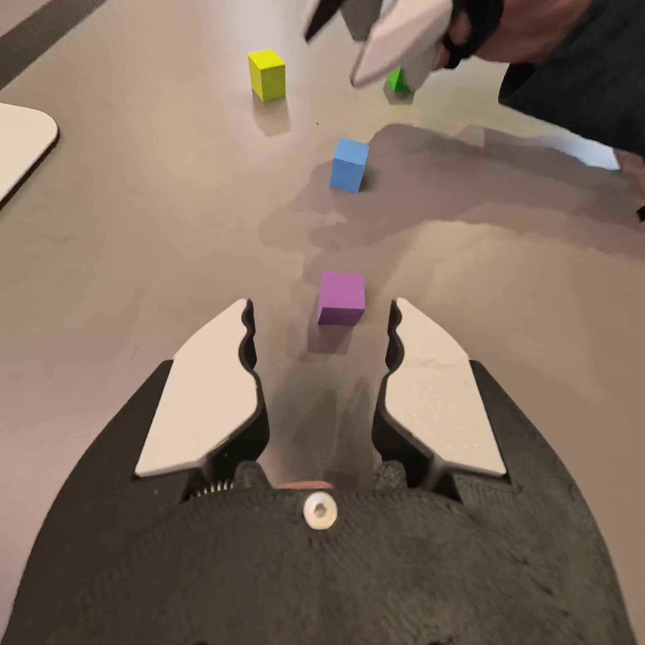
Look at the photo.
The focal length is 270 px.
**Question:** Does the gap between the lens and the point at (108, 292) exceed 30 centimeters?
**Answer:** No.

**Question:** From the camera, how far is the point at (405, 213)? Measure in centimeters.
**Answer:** 22.2 centimeters.

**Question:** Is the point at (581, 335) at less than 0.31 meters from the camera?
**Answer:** Yes.

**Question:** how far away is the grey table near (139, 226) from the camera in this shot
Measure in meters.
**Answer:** 0.191 meters.

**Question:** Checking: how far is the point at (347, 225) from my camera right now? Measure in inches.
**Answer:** 8.3 inches.

